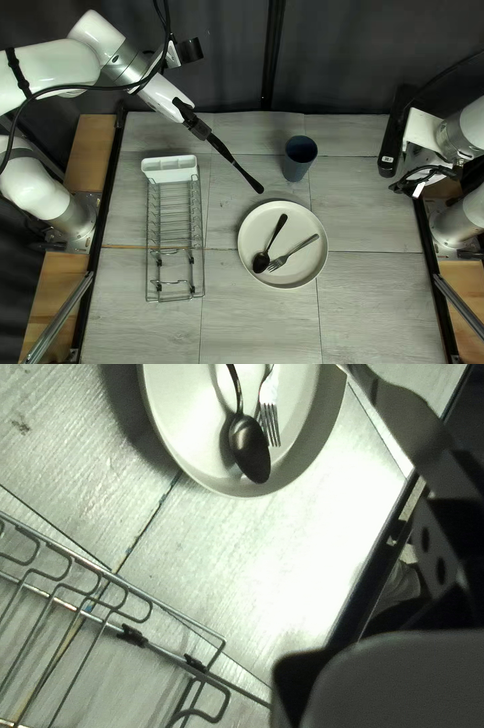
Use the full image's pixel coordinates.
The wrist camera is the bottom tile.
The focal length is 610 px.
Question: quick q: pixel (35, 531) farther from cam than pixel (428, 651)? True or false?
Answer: true

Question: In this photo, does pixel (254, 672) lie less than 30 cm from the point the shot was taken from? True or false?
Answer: false

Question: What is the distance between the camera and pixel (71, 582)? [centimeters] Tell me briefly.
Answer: It's roughly 47 cm from the lens.

